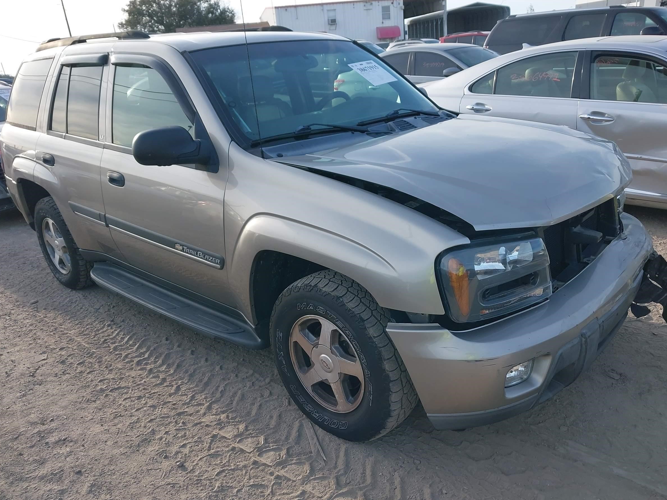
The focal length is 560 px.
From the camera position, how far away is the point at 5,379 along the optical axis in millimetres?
3481

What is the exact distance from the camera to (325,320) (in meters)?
2.45

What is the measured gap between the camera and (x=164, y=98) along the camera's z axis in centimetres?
307

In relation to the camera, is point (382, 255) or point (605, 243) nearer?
point (382, 255)

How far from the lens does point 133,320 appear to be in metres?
4.09

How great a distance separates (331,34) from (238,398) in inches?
95.2

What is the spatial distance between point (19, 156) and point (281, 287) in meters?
2.79

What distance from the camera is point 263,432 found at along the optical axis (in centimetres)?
277

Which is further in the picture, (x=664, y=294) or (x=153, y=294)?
(x=153, y=294)

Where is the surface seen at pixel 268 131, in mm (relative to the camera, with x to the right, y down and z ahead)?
(-326, -595, 2829)

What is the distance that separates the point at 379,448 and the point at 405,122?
1.75 m

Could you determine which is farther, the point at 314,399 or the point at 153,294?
the point at 153,294

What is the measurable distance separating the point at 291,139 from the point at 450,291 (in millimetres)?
1221

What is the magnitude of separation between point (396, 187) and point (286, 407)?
1392 mm

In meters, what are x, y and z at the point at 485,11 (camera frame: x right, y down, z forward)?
(9.47, -14.84, 35.00)

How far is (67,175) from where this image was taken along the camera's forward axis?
3.80m

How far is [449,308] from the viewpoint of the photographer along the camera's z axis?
209 cm

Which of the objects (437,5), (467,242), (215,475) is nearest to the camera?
(467,242)

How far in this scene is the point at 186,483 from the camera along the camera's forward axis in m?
2.49

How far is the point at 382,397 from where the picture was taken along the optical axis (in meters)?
2.32

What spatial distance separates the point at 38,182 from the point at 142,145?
6.76ft

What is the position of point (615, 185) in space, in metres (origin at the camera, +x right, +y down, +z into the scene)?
(1.29, -0.29, 2.57)

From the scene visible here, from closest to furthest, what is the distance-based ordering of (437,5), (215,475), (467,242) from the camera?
1. (467,242)
2. (215,475)
3. (437,5)
